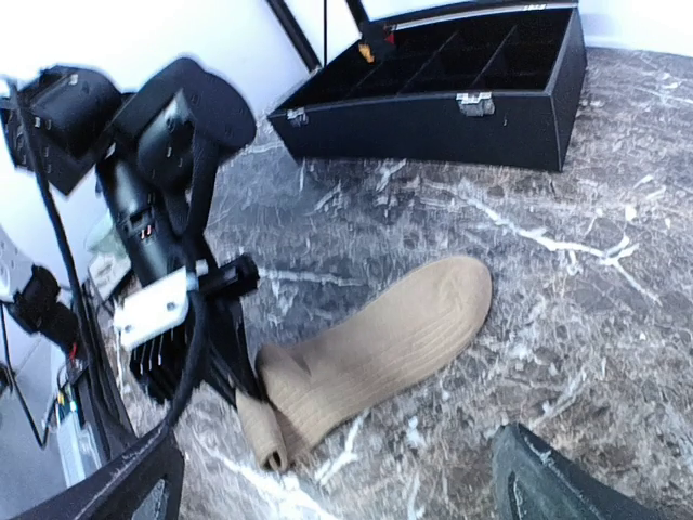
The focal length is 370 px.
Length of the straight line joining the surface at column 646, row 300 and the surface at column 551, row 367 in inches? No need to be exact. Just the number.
3
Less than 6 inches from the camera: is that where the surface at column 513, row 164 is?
no
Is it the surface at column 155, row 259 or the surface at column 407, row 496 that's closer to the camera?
surface at column 407, row 496
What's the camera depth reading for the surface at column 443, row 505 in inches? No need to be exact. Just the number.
6
